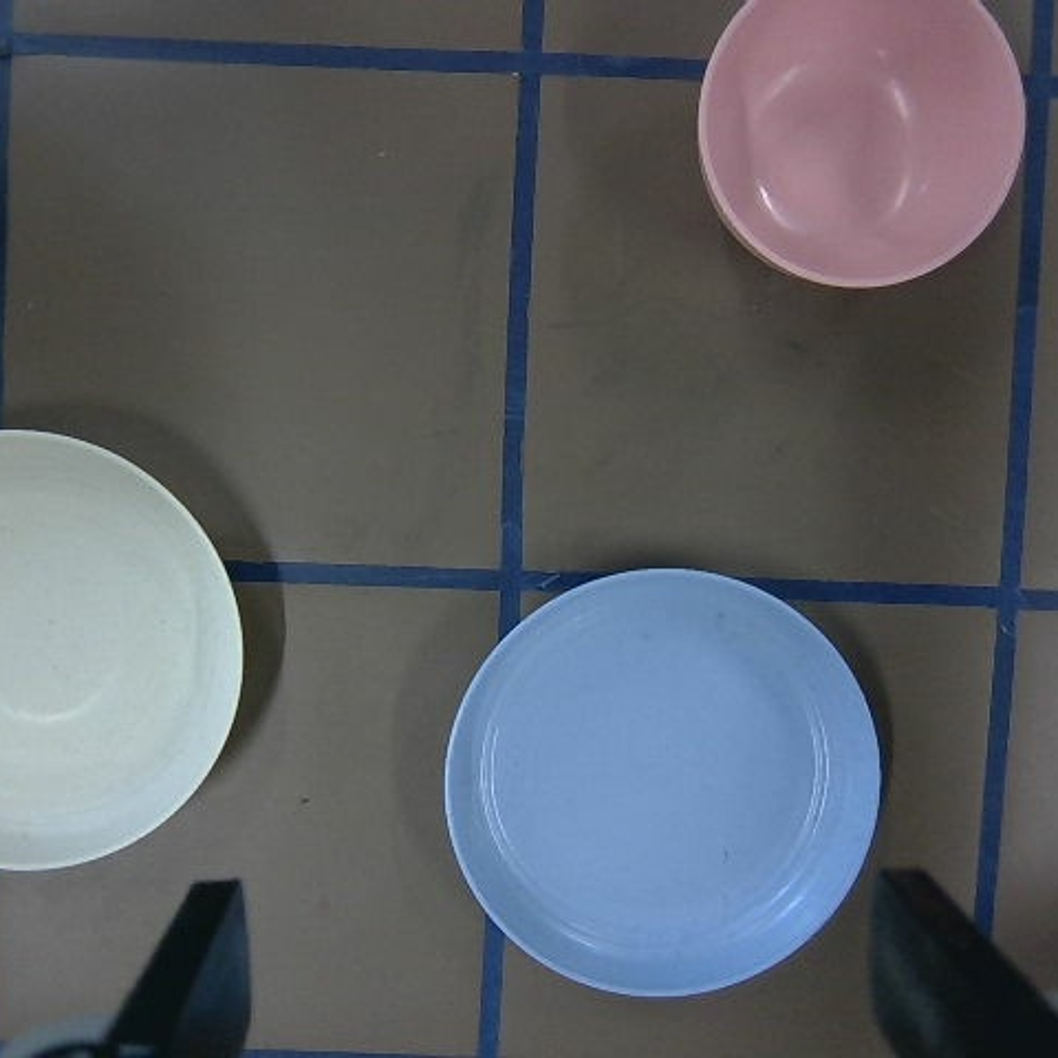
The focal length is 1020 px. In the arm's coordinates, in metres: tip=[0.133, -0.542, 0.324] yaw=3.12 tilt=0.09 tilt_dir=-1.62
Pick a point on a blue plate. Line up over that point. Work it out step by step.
Blue plate: at (664, 748)
Spot straight below the gripper: (504, 654)
Error right in the picture ~ 0.077 m
Error up in the picture ~ -0.048 m
Picture right, in the arm's axes = (cos(yaw), sin(yaw)) = (cos(3.12), sin(3.12)) = (-1.000, 0.022)
Picture up, in the arm's axes = (-sin(yaw), cos(yaw)) = (-0.022, -1.000)
Move = error right * picture right + error up * picture up = 0.077 * (-1.000, 0.022) + (-0.048) * (-0.022, -1.000) = (-0.076, 0.050) m
Goal = tip + move = (0.133, -0.542) + (-0.076, 0.050) = (0.057, -0.492) m
Distance to move = sqrt((-0.076)**2 + 0.050**2) = 0.091 m
Lined up already (within 0.02 m)? 0.091 >= 0.02, so no
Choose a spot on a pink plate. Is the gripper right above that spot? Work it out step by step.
Pink plate: at (860, 122)
Spot straight below the gripper: (504, 654)
Error right in the picture ~ 0.169 m
Error up in the picture ~ 0.245 m
Picture right, in the arm's axes = (cos(yaw), sin(yaw)) = (cos(3.12), sin(3.12)) = (-1.000, 0.022)
Picture up, in the arm's axes = (-sin(yaw), cos(yaw)) = (-0.022, -1.000)
Move = error right * picture right + error up * picture up = 0.169 * (-1.000, 0.022) + 0.245 * (-0.022, -1.000) = (-0.174, -0.241) m
Goal = tip + move = (0.133, -0.542) + (-0.174, -0.241) = (-0.041, -0.783) m
Distance to move = sqrt((-0.174)**2 + (-0.241)**2) = 0.297 m
Lined up (within 0.02 m)? 0.297 >= 0.02, so no
